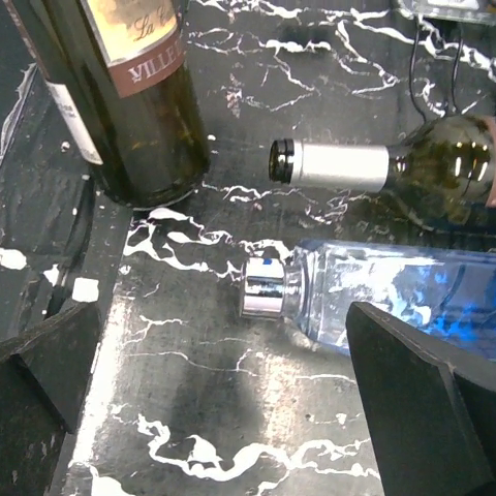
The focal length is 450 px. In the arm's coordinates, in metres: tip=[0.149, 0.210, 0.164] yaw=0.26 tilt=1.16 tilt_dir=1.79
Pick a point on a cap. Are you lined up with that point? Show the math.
Cap: at (261, 269)
Going straight down, the gripper lands at: (202, 345)
Error right in the picture ≈ 0.029 m
Error up in the picture ≈ 0.036 m
Picture right, in the arm's axes = (cos(yaw), sin(yaw)) = (cos(0.26), sin(0.26)) = (0.966, 0.257)
Picture up, in the arm's axes = (-sin(yaw), cos(yaw)) = (-0.257, 0.966)
Move = error right · picture right + error up · picture up = 0.029 · (0.966, 0.257) + 0.036 · (-0.257, 0.966) = (0.019, 0.042) m
New position = tip + move = (0.149, 0.210) + (0.019, 0.042) = (0.168, 0.252) m
Length of the move = √(0.019² + 0.042²) = 0.046 m
Lined up (within 0.02 m)? 0.046 ≥ 0.02, so no
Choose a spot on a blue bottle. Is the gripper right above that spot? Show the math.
Blue bottle: at (447, 289)
Going straight down, the gripper lands at: (202, 345)
Error right in the picture ≈ 0.124 m
Error up in the picture ≈ 0.021 m
Picture right, in the arm's axes = (cos(yaw), sin(yaw)) = (cos(0.26), sin(0.26)) = (0.966, 0.257)
Picture up, in the arm's axes = (-sin(yaw), cos(yaw)) = (-0.257, 0.966)
Move = error right · picture right + error up · picture up = 0.124 · (0.966, 0.257) + 0.021 · (-0.257, 0.966) = (0.114, 0.052) m
New position = tip + move = (0.149, 0.210) + (0.114, 0.052) = (0.263, 0.262) m
Length of the move = √(0.114² + 0.052²) = 0.125 m
Lined up (within 0.02 m)? 0.125 ≥ 0.02, so no
